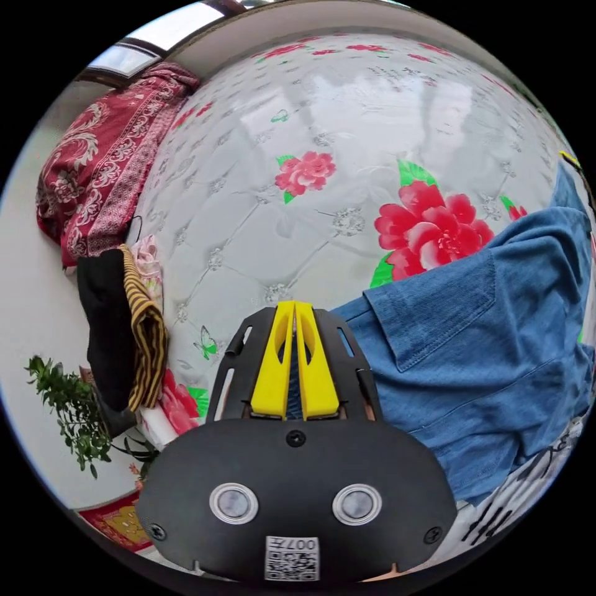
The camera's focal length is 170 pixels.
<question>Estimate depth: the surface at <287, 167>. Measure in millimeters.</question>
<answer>179 millimeters from the camera.</answer>
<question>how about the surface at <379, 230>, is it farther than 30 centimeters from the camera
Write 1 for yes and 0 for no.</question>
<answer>0</answer>
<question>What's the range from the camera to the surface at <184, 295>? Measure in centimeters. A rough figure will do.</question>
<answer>That's 23 centimeters.</answer>
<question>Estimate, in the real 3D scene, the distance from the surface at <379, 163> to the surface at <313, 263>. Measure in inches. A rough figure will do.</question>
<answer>The distance is about 5 inches.</answer>
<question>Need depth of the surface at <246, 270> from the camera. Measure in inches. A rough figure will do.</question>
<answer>About 8 inches from the camera.</answer>
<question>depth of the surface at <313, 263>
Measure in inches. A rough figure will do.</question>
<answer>Somewhere near 7 inches.</answer>
